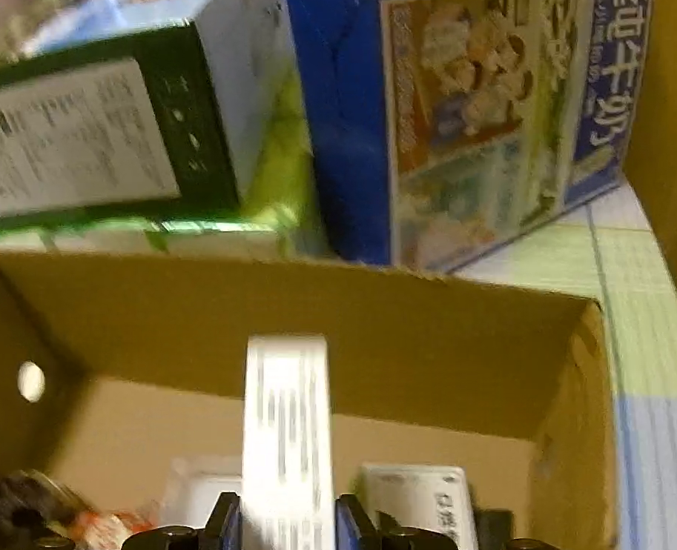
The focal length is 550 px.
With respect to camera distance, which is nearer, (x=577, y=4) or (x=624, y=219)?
(x=577, y=4)

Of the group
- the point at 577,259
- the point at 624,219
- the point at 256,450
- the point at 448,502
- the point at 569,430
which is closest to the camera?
the point at 256,450

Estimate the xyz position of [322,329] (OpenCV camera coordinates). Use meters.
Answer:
(-0.008, 0.027, 0.273)

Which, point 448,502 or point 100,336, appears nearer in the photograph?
point 448,502

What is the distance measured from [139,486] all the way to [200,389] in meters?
0.075

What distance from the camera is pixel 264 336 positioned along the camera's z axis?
0.942 feet

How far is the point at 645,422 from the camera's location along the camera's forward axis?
31.7 cm

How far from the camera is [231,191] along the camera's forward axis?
0.318 m

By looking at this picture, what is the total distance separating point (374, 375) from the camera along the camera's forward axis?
0.967ft

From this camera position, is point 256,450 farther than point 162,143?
No

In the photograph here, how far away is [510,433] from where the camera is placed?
31.0 centimetres

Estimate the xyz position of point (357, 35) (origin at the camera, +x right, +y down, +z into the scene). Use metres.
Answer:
(0.012, -0.126, 0.272)

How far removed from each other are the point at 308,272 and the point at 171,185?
12.1cm

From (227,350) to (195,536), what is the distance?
21.5cm

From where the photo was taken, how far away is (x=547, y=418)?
27.5 centimetres

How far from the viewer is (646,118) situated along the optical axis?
480 millimetres

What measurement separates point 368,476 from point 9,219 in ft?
0.963

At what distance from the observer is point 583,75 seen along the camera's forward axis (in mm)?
363

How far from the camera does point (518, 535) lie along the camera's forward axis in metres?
0.273

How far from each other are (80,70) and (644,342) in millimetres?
404

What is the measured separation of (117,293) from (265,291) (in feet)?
0.293

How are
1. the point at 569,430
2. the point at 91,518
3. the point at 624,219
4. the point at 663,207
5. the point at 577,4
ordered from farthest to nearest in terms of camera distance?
the point at 663,207 > the point at 624,219 > the point at 577,4 > the point at 91,518 > the point at 569,430

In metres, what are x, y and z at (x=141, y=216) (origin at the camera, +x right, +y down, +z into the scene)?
(-0.122, -0.040, 0.333)
